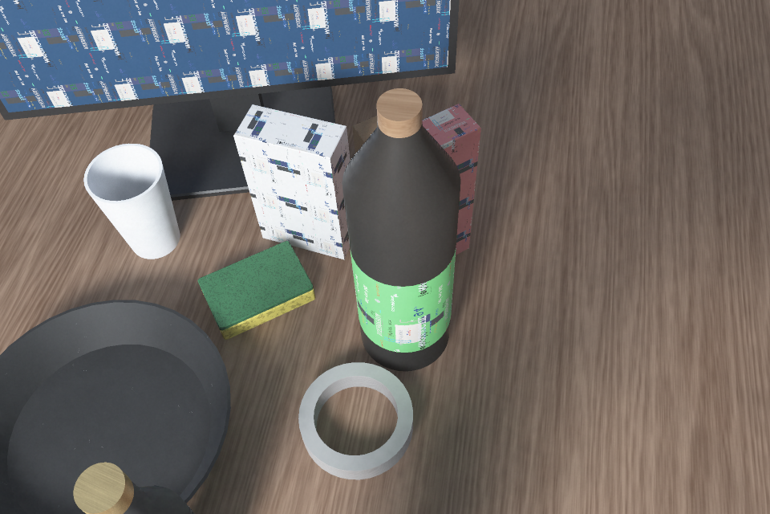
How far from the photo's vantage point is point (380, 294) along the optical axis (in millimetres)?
625

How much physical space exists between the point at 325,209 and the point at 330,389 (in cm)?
17.2

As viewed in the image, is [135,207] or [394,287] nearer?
[394,287]

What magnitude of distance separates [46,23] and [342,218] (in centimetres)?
34.4

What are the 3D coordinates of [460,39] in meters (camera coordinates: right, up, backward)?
(0.099, 0.283, -0.996)

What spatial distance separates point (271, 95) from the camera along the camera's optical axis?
93.6 centimetres

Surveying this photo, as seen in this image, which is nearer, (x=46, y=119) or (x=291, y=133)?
(x=291, y=133)

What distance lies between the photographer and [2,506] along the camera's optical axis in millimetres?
657

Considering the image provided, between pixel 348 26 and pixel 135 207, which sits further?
pixel 348 26

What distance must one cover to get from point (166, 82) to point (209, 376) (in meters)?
0.325

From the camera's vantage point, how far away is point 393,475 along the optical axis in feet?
2.228

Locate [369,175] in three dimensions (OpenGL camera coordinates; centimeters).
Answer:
(-1.1, 5.7, -53.3)

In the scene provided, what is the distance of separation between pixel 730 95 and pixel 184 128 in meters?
0.657

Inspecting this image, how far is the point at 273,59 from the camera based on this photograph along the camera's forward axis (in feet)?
2.667

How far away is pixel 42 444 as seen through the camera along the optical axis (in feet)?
2.304

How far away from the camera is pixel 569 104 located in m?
0.924

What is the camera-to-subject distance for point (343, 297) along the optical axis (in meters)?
0.784
